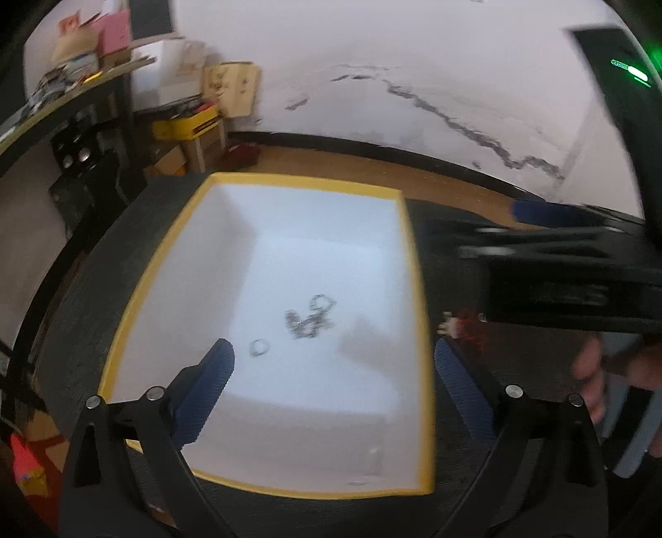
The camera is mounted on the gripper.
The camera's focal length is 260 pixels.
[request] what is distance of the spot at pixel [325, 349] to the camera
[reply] The spot at pixel [325, 349] has a depth from the camera of 27.0cm.
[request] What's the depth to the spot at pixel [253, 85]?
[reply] The spot at pixel [253, 85] sits 113.1cm from the camera.
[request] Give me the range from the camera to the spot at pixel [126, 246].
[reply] The photo places the spot at pixel [126, 246] at a depth of 32.7cm.
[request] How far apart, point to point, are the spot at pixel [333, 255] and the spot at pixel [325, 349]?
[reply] The actual distance between the spot at pixel [333, 255] and the spot at pixel [325, 349] is close to 13.8cm.
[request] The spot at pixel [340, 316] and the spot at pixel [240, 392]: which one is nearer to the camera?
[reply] Between the spot at pixel [340, 316] and the spot at pixel [240, 392], the one that comes first in depth is the spot at pixel [240, 392].
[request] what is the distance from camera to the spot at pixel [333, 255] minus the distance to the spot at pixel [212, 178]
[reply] The spot at pixel [333, 255] is farther from the camera than the spot at pixel [212, 178] by 7.5cm.
